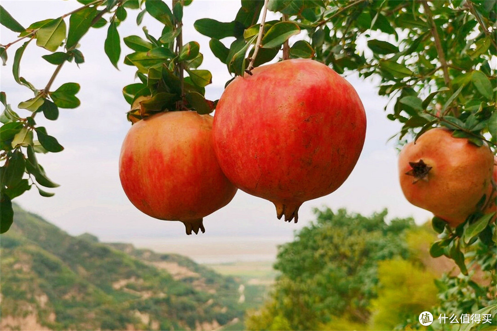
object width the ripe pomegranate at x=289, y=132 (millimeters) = 99
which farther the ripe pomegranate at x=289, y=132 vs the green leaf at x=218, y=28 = green leaf
